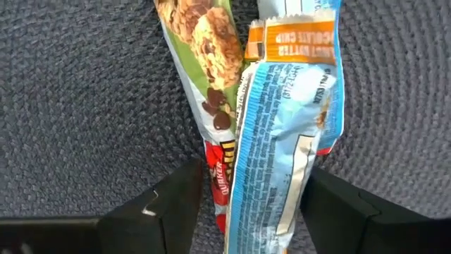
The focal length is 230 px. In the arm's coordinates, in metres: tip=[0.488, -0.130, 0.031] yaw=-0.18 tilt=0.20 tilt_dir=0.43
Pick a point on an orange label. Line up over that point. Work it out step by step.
Orange label: pixel (299, 41)
Going straight down, the gripper lands at: (248, 169)
Gap right in the picture ~ 0.011 m
Gap up in the picture ~ 0.054 m
Picture right, in the arm's axes = (cos(yaw), sin(yaw)) = (cos(-0.18), sin(-0.18)) = (0.984, -0.179)
Picture up, in the arm's axes = (-sin(yaw), cos(yaw)) = (0.179, 0.984)
Move = gap right * picture right + gap up * picture up = 0.011 * (0.984, -0.179) + 0.054 * (0.179, 0.984) = (0.020, 0.051) m
Goal = tip + move = (0.488, -0.130) + (0.020, 0.051) = (0.508, -0.079) m
Distance to move = sqrt(0.020**2 + 0.051**2) = 0.055 m
Already lined up (within 0.02 m)? 0.055 >= 0.02, so no
